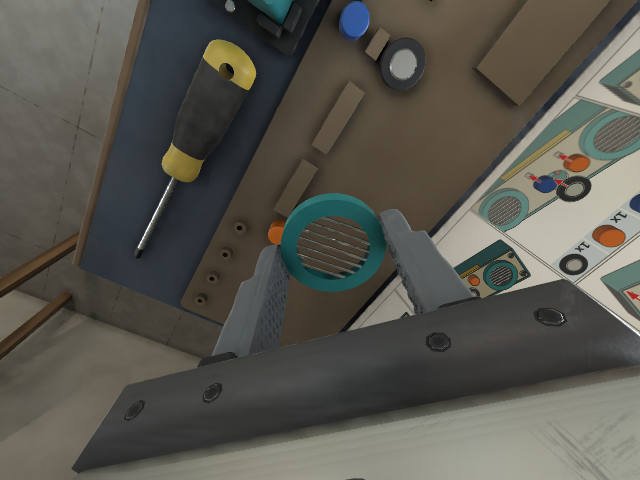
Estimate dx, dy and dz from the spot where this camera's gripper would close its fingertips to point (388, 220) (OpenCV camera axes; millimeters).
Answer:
(26, -11, -20)

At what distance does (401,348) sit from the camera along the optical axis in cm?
5.7

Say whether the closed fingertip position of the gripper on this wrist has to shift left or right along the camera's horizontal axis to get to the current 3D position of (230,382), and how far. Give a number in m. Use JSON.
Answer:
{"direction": "left", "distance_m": 0.027}

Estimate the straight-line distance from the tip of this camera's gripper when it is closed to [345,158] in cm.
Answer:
9.7

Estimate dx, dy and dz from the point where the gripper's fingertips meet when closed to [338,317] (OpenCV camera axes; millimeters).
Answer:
(13, 82, 149)

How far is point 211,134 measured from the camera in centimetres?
19.2

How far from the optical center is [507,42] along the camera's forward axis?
0.181 metres

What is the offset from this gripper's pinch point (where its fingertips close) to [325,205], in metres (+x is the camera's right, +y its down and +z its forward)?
(-0.004, -0.019, -0.017)

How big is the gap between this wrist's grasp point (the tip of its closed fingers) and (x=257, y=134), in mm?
120

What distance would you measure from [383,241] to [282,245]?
2.09 inches

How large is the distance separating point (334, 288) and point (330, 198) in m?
0.054

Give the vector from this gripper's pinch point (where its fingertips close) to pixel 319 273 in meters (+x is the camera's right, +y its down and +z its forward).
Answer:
(-0.007, 0.017, 0.007)

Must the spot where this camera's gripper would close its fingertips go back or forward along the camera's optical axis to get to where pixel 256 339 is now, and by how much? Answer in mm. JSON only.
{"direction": "back", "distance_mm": 56}

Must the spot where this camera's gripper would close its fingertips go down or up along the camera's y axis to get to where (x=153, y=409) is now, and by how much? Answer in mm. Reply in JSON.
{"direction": "down", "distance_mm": 37}

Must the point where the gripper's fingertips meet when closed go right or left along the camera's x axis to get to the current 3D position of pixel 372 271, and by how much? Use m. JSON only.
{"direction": "right", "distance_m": 0.022}

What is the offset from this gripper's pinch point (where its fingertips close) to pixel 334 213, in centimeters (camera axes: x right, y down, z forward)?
(0.0, -1.5, -1.5)

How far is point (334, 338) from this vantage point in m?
0.065

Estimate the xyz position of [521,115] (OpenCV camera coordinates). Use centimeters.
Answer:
(15.2, -9.4, 20.8)

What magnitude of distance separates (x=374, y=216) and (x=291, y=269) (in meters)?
0.053

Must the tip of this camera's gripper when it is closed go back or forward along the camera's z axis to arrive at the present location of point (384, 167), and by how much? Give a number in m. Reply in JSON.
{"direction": "forward", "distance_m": 0.073}
